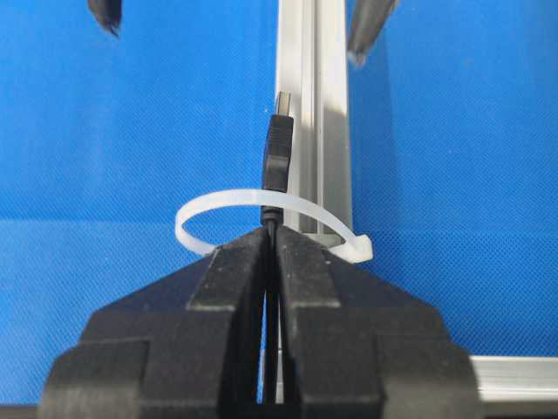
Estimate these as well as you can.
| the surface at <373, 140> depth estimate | 0.246 m. |
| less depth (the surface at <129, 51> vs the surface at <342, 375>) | The surface at <342, 375>. |
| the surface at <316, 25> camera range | 0.248 m. |
